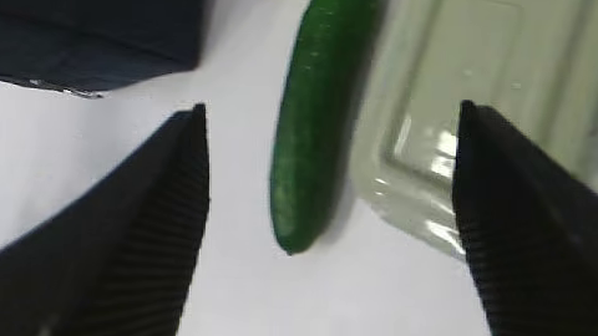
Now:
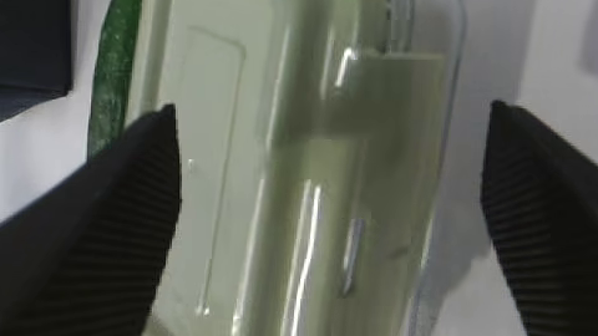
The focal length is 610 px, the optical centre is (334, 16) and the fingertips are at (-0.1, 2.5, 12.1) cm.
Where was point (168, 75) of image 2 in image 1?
[444, 24]
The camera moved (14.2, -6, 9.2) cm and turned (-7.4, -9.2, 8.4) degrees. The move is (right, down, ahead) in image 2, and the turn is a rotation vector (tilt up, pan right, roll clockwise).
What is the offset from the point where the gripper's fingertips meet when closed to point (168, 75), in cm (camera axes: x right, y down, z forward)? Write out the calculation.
Match in image 1: (444, 24)
Lens distortion: small
Corrected for the turn = (444, 24) rotated by (7.4, 9.2, -8.4) degrees = (544, -81)
Parallax in x = 544 - 168 = 376 px
Pixels from centre = 544 - 334 = 210 px
Depth = (focal length · move right - pixels from centre · move ahead) / parallax = (610 · 14.2 - 210 · 9.2) / 376 = (8662 - 1932) / 376 = 6730 / 376 = 17.9 cm
Right of the camera = (x - centre x) · depth / focal length = (168 - 334) · 17.9 / 610 = -4.9 cm
Down from the camera = (y - centre y) · depth / focal length = (75 - 16) · 17.9 / 610 = 1.7 cm
Offset = (right, down, depth) - fingertips = (-4.9, 1.7, 17.9) - (-0.1, 2.5, 12.1) = (-4.8, -0.8, 5.8) cm
Between the fingers? no
